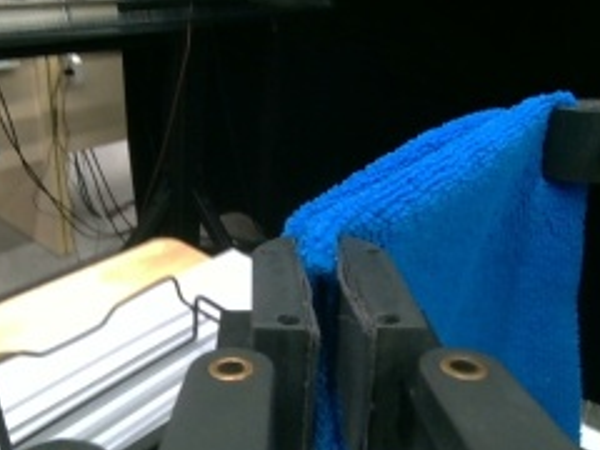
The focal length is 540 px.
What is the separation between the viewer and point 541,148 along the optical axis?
0.188m

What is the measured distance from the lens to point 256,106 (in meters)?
1.405

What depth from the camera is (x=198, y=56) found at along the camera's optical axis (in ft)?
4.370

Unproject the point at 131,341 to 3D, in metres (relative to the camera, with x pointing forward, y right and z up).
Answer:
(0.429, -0.138, -0.095)

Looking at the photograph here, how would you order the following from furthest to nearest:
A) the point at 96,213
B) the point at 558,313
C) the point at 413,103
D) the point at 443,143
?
the point at 96,213 > the point at 413,103 > the point at 558,313 > the point at 443,143

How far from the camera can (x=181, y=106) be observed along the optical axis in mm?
1348

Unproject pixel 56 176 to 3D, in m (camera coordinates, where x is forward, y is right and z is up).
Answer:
(1.537, -0.710, 0.142)

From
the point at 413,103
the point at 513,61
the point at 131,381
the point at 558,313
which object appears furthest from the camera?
the point at 413,103

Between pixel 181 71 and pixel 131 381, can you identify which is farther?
pixel 181 71

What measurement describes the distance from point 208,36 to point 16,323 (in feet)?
3.384

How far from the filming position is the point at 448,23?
1074 millimetres

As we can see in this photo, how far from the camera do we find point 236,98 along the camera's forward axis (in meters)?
1.420

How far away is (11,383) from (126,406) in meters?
0.087

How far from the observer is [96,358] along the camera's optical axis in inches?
15.99

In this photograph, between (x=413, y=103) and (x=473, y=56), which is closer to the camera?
(x=473, y=56)

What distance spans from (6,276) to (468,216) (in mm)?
1648

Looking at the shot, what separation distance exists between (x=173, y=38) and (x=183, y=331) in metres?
1.020

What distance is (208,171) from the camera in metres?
1.520

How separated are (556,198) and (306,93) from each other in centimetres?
118.1

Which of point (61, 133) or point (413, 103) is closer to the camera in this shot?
point (413, 103)

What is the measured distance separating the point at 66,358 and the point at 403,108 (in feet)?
3.094

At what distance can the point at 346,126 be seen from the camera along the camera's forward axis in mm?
1287

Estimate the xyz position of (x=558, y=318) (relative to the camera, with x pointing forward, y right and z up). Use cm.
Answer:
(20.3, 9.4, -3.4)
